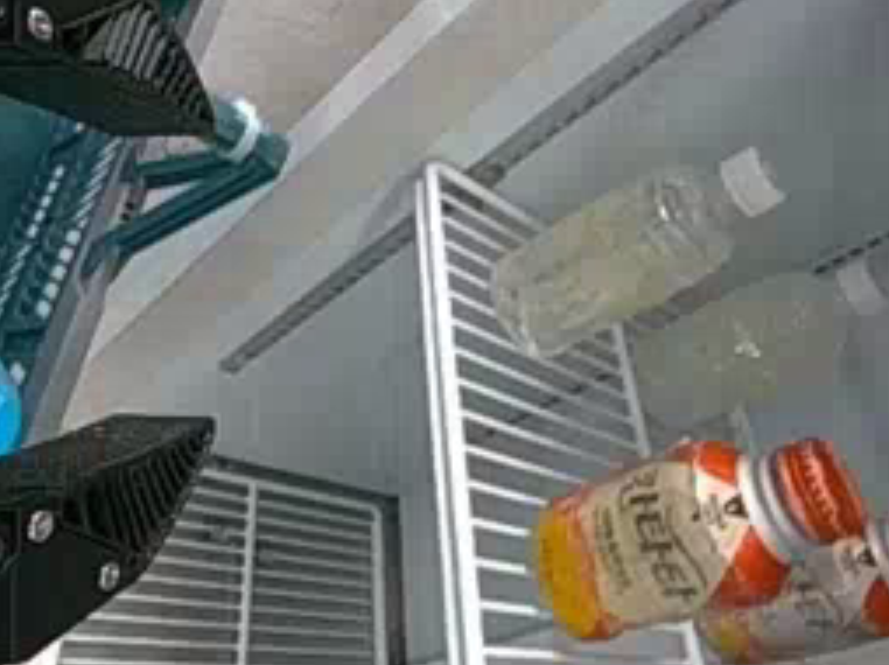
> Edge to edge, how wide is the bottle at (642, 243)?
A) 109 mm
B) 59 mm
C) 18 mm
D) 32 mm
B) 59 mm
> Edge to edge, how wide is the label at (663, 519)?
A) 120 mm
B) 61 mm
B) 61 mm
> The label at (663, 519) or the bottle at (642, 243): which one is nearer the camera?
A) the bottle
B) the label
B) the label
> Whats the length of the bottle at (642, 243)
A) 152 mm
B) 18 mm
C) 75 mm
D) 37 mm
A) 152 mm
